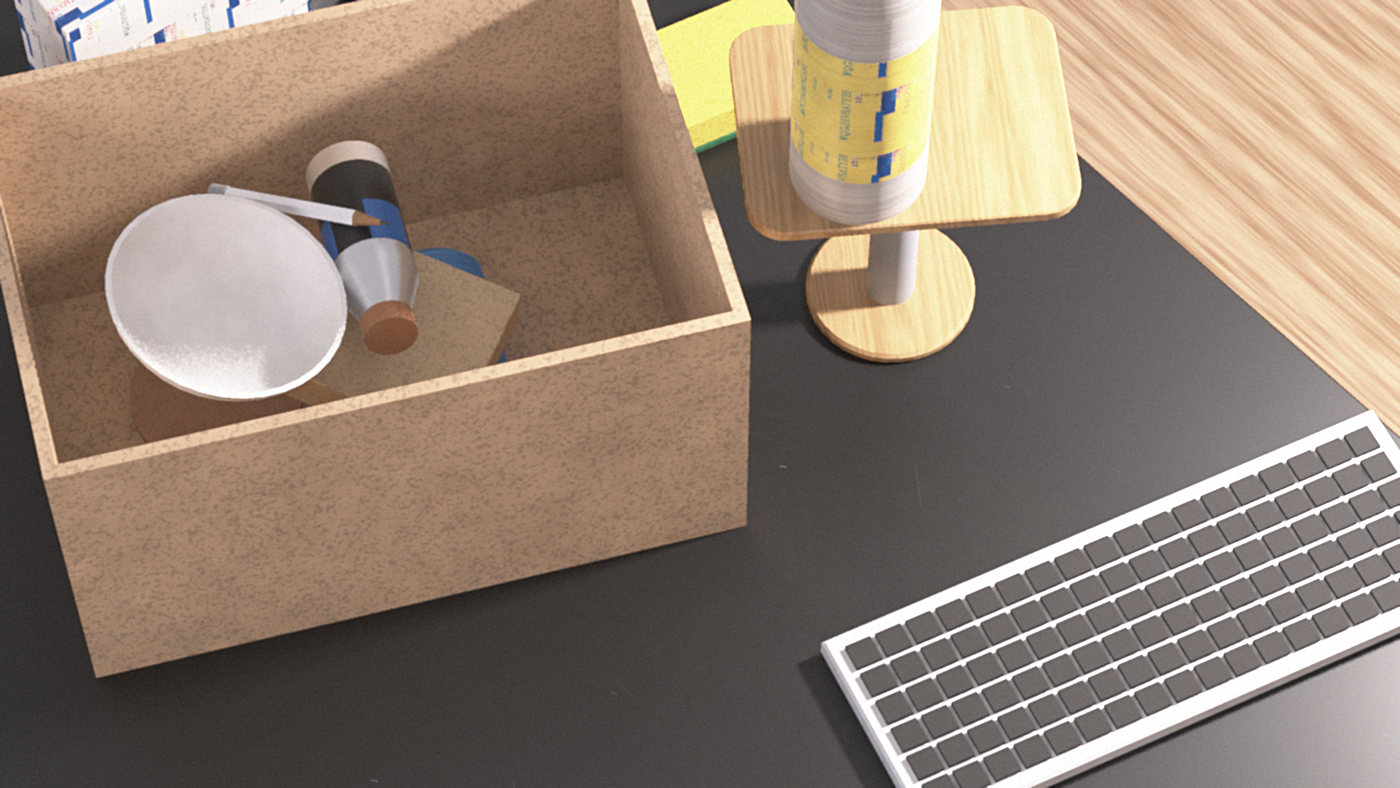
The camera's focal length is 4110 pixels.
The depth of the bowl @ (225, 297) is 2.27 metres.
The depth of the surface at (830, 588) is 2.35 metres.
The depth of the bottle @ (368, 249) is 2.26 metres.
